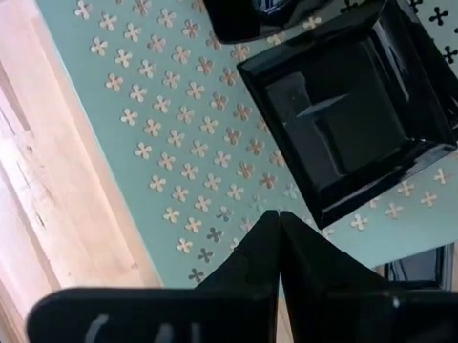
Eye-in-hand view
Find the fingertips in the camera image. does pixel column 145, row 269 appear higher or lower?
lower
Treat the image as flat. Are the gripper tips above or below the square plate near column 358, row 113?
below
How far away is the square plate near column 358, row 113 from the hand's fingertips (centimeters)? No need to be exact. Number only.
5
